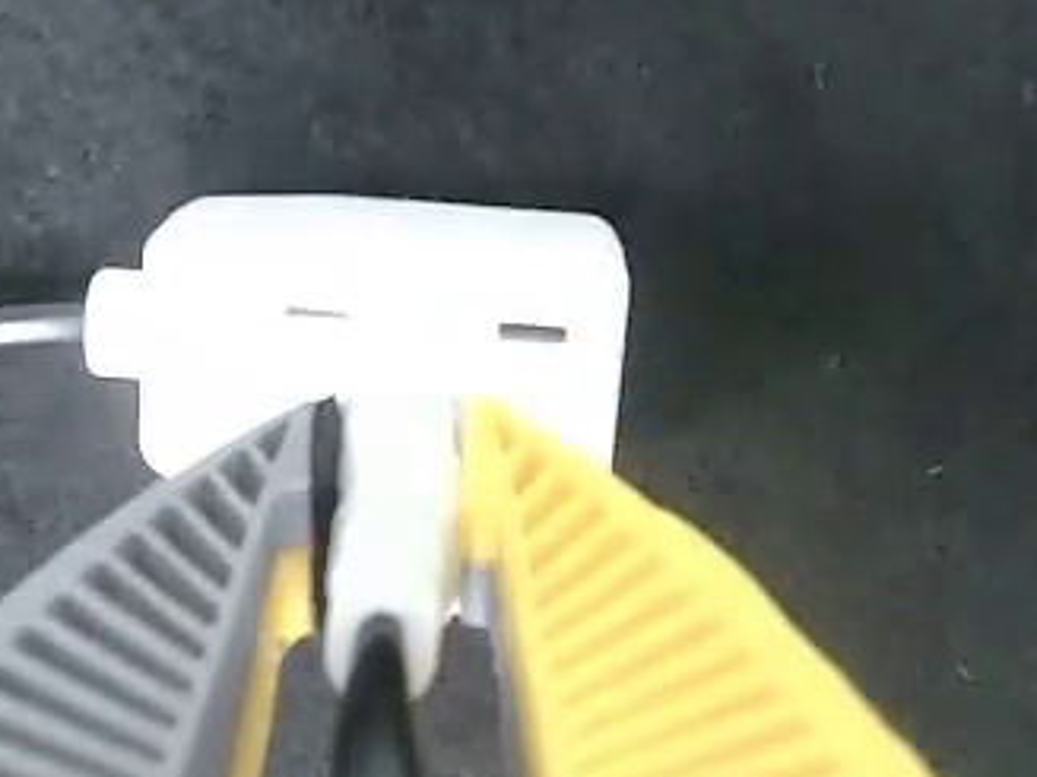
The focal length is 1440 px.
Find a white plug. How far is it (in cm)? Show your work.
Pixel: (264, 302)
Opposite edges: (84, 336), (623, 336)
Span in the image = 623 - 84 = 539 px
True span ≈ 5.7 cm
Depth = focal length × true span / span in the image = 1440 × 5.7 / 539 = 15.2 cm
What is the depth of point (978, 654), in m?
0.168
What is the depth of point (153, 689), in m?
0.094
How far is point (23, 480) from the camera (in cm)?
16.8
